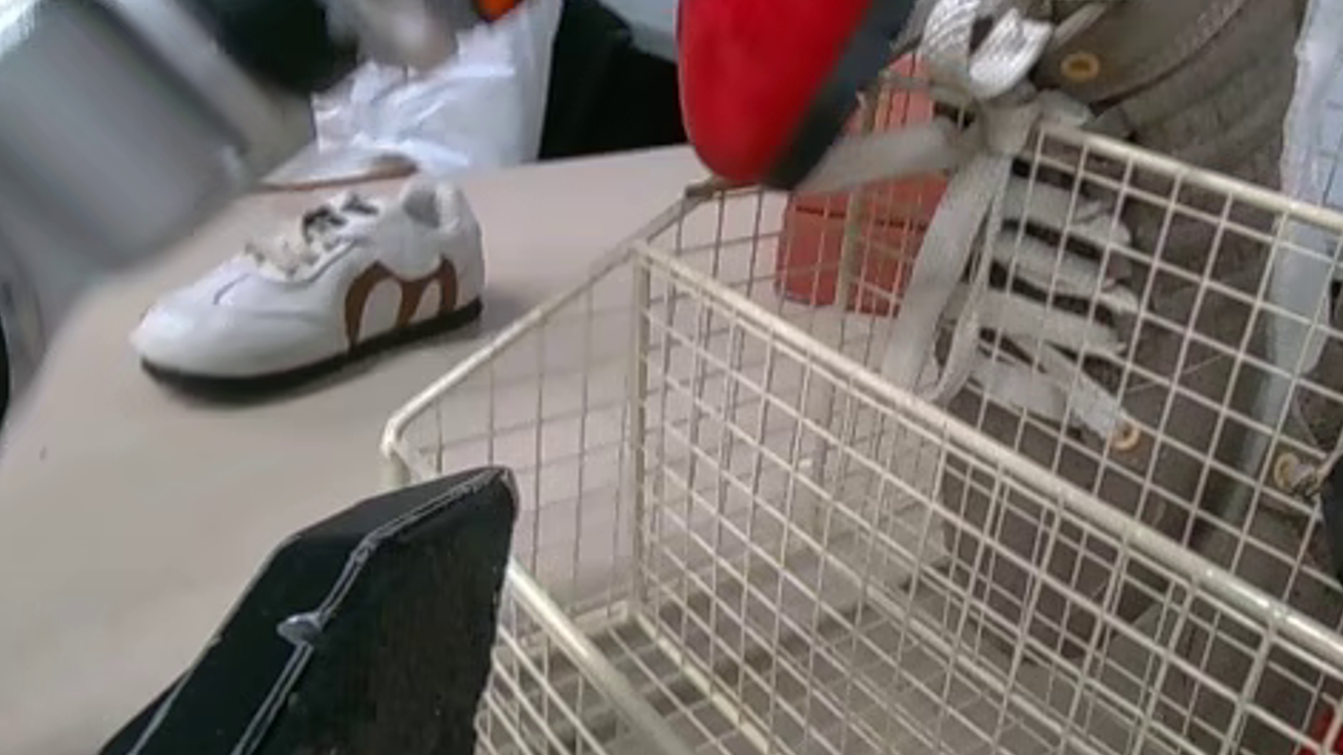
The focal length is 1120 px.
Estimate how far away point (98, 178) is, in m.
0.197
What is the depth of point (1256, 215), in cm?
23.3
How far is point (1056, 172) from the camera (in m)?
0.256
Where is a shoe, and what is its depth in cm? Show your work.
Location: (366, 274)
Edge pixels: (140, 356), (477, 233)
Size in the image = √((477 − 140)² + (356 − 233)²) = 359 px
Actual size ≈ 14.3 cm
Distance from the camera = focal length × actual size ÷ size in the image = 1120 × 14.3 ÷ 359 = 44.6 cm
